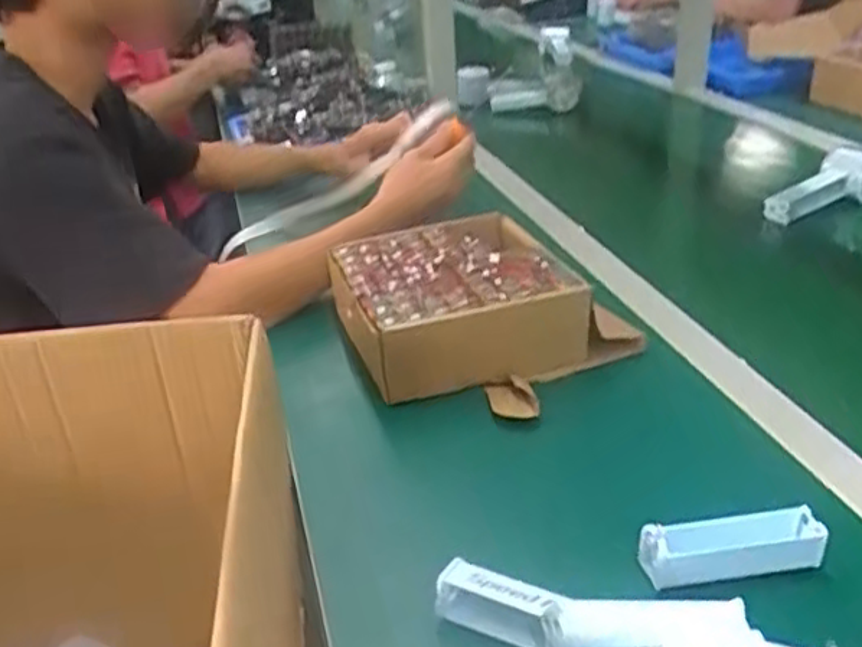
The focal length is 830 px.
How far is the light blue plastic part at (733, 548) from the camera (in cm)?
49.7
